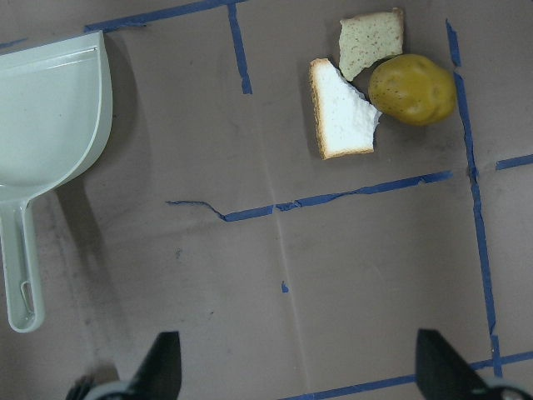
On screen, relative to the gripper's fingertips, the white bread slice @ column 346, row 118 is higher.
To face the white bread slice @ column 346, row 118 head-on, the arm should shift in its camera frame up.
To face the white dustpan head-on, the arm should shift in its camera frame up.
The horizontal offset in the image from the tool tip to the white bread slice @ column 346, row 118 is 7.4cm to the right.
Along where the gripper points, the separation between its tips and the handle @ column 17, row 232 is 23.4cm.
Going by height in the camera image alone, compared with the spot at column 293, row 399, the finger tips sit higher.
